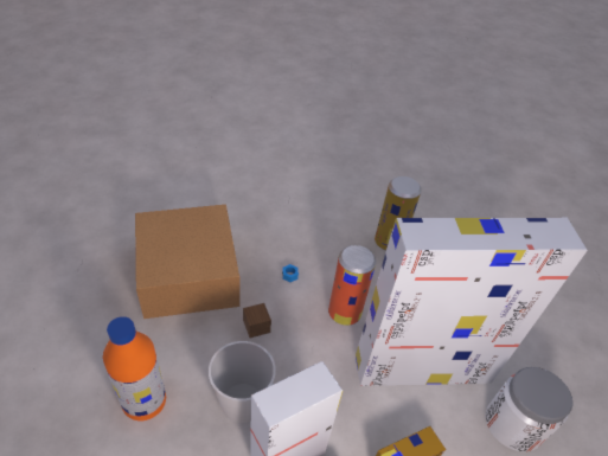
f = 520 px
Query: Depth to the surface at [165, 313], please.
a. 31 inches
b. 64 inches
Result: a.
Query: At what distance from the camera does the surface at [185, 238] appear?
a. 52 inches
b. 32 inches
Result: b.
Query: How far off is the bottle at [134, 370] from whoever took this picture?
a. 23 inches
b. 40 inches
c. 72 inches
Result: a.
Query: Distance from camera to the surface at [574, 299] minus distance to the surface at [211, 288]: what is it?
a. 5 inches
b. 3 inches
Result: a.
